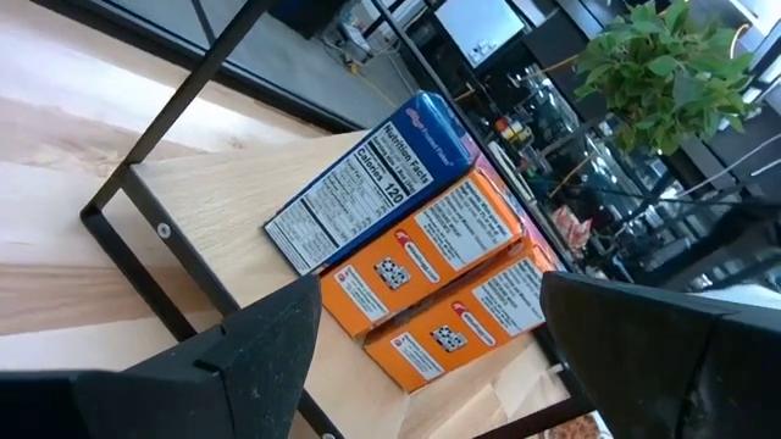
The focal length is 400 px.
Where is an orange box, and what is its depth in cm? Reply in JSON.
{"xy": [465, 226], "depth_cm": 18.7}
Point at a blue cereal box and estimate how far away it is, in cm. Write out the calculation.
Pixel: (413, 156)
Endpoints: (345, 153), (398, 220)
Apparent span = √((398 - 345)² + (220 - 153)²) = 85 px
True span ≈ 4.2 cm
Distance from the camera = focal length × true span / apparent span = 400 × 4.2 / 85 = 19.8 cm
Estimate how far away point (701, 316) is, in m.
0.060
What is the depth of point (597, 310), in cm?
7.9
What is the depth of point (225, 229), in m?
0.209
